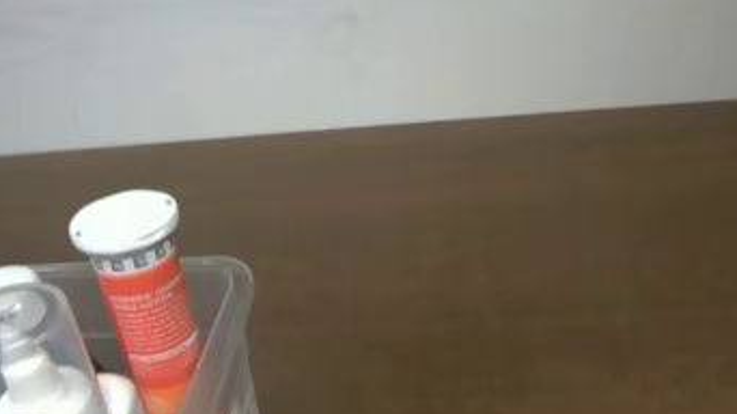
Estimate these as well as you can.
Imagine wiping the image blank with a sideways stroke beginning at the left border. Does the white cap at (121, 223) vanish ahead of the centre point?

yes

Someone sharing the camera's viewpoint is told to glance toward the white cap at (121, 223). With 12 o'clock straight ahead, should they glance nearer 3 o'clock or 9 o'clock?

9 o'clock

